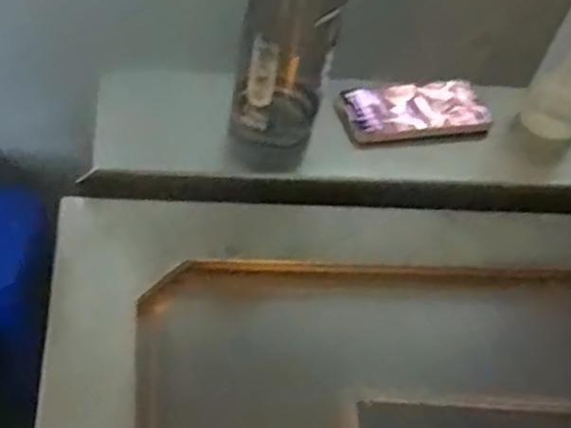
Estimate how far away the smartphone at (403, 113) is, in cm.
76.5
